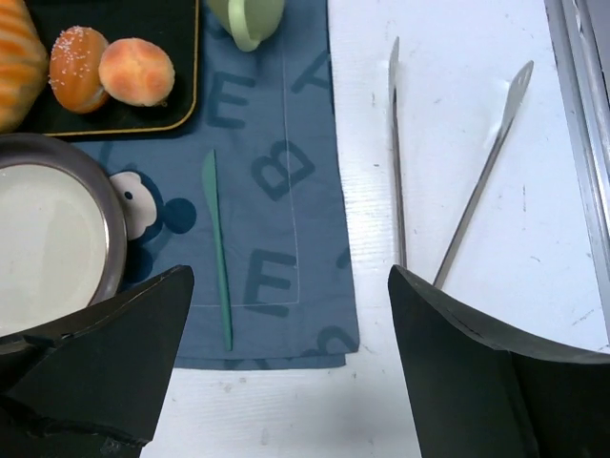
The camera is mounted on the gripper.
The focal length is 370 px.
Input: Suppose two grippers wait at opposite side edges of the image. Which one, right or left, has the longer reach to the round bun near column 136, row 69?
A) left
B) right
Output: B
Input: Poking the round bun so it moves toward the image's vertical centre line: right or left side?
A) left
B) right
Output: A
